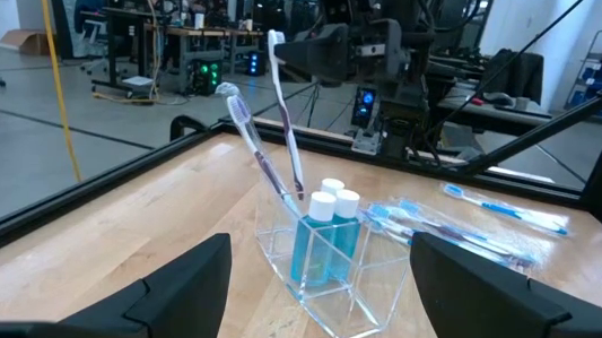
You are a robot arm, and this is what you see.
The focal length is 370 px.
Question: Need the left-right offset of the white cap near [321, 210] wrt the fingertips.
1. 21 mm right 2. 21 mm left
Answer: 1

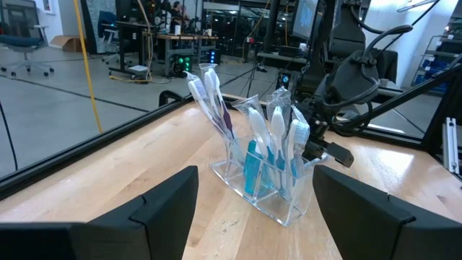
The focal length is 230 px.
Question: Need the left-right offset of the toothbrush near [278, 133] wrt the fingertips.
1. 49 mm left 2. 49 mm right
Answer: 2

